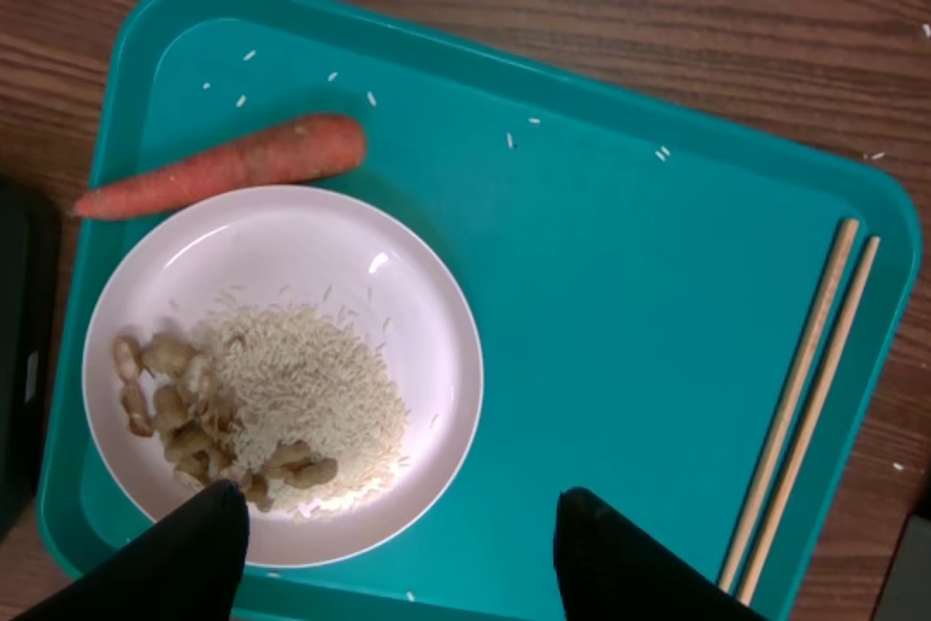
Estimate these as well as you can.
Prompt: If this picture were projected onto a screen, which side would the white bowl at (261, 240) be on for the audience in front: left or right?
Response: Left

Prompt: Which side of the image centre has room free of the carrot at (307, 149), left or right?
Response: Right

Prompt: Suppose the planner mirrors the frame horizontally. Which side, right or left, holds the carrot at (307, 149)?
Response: Right

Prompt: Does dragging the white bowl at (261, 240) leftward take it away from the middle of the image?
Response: Yes

